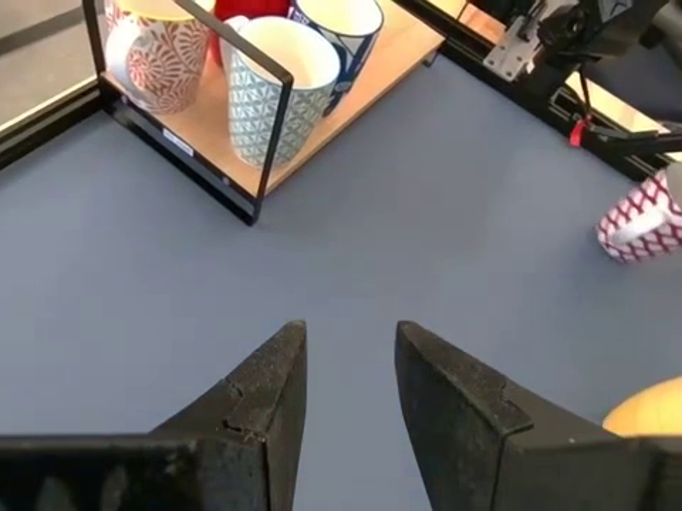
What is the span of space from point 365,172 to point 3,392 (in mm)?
398

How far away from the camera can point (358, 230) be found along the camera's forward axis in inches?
19.12

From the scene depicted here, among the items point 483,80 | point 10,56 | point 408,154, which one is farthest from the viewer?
point 10,56

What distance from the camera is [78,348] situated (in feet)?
1.126

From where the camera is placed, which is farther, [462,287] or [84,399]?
[462,287]

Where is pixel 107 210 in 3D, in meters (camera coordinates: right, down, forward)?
(-0.214, -0.041, 0.407)

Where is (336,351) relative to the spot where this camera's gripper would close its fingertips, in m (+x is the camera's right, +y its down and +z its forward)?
(-0.008, 0.065, 0.301)

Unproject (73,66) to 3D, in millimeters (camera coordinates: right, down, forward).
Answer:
(-955, -677, 1575)

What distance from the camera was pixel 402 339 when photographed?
10.0 cm

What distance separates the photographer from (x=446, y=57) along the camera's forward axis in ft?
2.309

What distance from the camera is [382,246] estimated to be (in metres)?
0.486

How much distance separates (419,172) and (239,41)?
307mm

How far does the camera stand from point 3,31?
1553 millimetres

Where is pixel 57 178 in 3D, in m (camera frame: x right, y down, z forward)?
(-0.262, -0.072, 0.407)

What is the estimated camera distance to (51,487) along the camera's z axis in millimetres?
35

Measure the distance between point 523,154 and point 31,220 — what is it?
23.14 inches

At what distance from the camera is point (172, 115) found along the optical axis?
0.423m

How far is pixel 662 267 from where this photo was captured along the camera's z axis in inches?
24.15

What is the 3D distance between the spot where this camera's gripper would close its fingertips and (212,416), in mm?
52

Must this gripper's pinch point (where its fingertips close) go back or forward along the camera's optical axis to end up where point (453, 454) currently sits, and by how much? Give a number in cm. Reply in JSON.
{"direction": "back", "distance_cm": 3.5}

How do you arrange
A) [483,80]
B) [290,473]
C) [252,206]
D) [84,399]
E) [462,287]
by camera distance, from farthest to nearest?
[483,80] > [462,287] > [252,206] > [84,399] > [290,473]

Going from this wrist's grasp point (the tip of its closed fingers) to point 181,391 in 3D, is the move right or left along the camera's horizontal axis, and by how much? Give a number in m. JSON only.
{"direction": "left", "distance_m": 0.129}

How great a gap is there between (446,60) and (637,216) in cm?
34.6

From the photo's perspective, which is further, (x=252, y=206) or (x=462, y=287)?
(x=462, y=287)

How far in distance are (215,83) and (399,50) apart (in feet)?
0.850

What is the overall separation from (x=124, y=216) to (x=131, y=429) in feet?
0.620

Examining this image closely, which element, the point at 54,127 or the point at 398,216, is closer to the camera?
the point at 54,127
